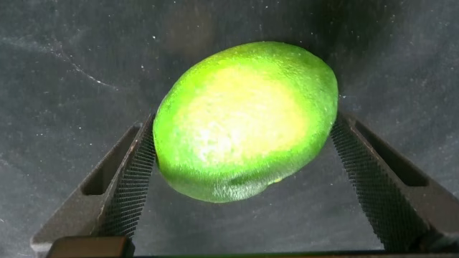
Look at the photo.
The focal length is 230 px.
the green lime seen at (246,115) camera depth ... 2.8 inches
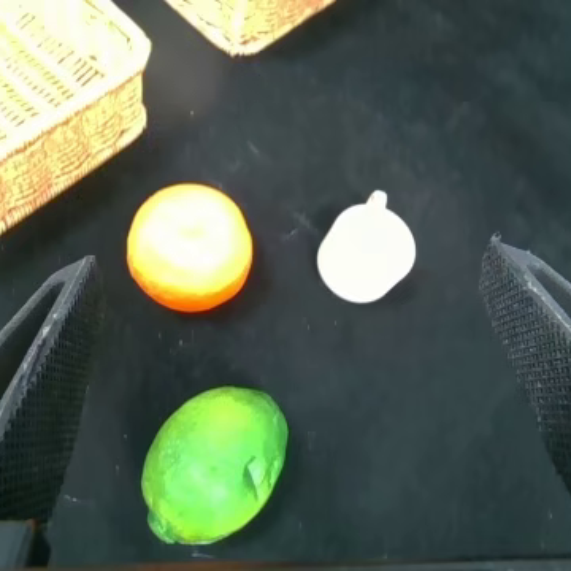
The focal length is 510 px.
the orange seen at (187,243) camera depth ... 11.0 inches
